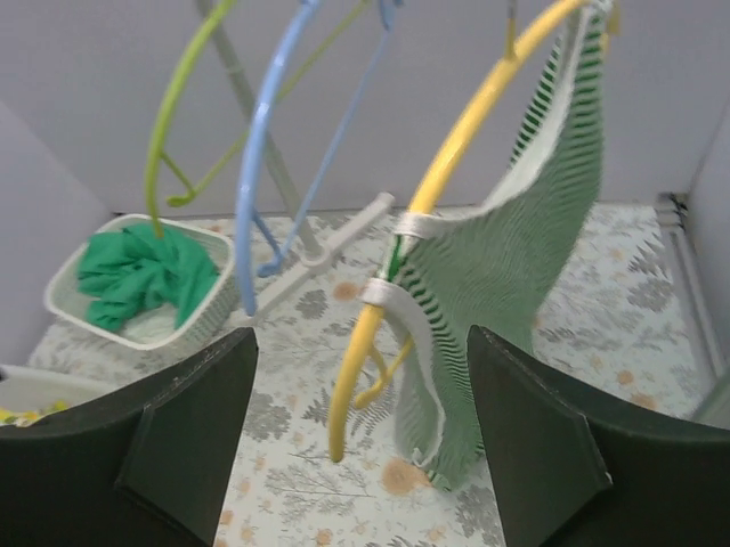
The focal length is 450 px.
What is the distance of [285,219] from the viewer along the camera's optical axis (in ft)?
2.99

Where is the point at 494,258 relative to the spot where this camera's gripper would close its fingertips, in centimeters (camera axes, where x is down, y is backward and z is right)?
(-3.2, -12.4, 8.0)

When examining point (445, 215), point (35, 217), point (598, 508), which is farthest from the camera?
point (35, 217)

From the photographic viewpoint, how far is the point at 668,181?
0.73 metres

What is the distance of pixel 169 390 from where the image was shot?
0.09 m

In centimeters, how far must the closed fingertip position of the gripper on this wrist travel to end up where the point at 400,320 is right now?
8.7

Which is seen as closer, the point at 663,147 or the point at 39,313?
the point at 663,147

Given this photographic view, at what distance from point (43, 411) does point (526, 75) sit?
2.972 ft

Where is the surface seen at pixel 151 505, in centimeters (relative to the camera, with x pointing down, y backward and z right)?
(4.0, -7.8, -3.8)

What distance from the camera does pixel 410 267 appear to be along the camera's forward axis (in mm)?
217

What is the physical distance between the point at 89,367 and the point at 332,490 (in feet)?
1.68

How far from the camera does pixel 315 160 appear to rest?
2.711 feet

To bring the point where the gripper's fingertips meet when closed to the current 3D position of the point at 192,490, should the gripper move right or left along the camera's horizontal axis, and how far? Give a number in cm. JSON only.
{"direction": "left", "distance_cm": 3.6}

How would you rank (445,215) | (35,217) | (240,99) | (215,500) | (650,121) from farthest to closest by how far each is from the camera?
1. (35,217)
2. (445,215)
3. (650,121)
4. (240,99)
5. (215,500)

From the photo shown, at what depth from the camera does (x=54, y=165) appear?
3.049 feet

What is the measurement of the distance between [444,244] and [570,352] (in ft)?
1.57

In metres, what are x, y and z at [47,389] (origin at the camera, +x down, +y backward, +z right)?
(0.170, -0.681, -0.489)

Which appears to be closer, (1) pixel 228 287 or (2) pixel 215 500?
(2) pixel 215 500

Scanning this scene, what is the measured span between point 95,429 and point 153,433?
0.01 metres

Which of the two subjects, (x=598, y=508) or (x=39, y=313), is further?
(x=39, y=313)

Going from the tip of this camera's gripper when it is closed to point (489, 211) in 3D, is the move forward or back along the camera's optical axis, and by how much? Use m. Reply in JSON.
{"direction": "forward", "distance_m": 0.097}

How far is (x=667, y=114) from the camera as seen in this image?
64.3 centimetres

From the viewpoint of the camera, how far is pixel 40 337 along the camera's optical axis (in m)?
0.90

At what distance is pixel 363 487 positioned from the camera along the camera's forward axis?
1.891ft

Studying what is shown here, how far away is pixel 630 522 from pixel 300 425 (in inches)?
24.53

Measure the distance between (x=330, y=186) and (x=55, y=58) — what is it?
1.661 feet

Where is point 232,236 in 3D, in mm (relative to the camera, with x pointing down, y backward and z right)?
(-86, -918, -273)
